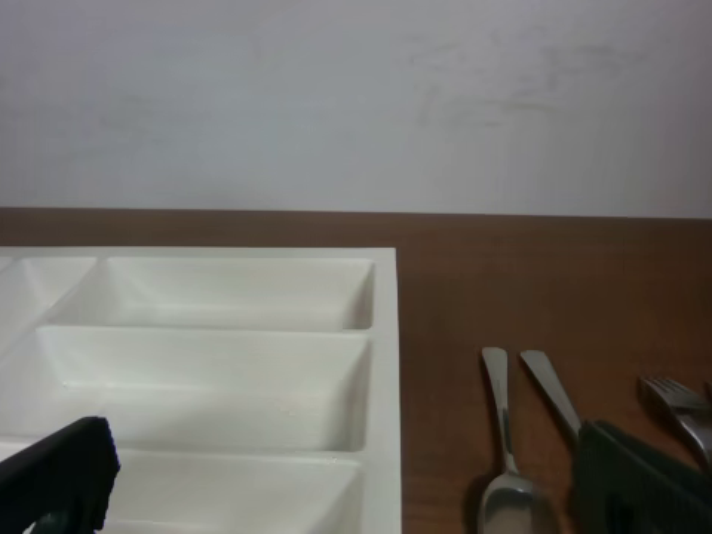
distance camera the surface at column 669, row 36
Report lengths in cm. Its depth is about 50.2 centimeters.
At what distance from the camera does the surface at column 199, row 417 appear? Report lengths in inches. Looks like 12.8 inches.
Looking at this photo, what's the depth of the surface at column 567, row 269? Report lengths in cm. 49.2 centimeters.
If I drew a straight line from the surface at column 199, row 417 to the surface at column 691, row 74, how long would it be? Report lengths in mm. 588 millimeters or so.
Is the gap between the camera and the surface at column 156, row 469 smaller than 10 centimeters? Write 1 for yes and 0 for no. 0
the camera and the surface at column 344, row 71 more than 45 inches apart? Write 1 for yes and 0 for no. 0
